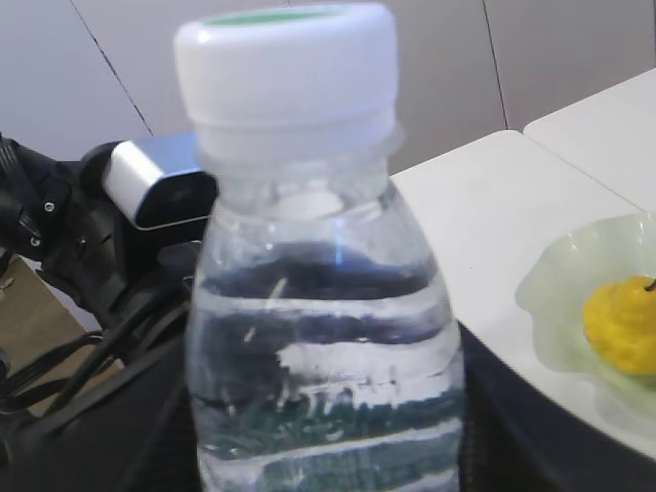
Depth reading at the pear at (624, 323)?
Answer:
37.6 cm.
does the spot at (566, 464) exceed 4 cm in distance from the camera
Answer:
Yes.
Would the spot at (609, 251) be more than 60 cm from the camera in this shot?
Answer:
No.
Can you tell if the spot at (448, 85) is more than 300 cm away from the camera?
Answer:
No.
The spot at (548, 341) and the spot at (126, 146): which of them is farther from the lens?
Answer:
The spot at (548, 341).
Is the spot at (173, 91) in excess of 190 cm from the lens?
Answer:
No.
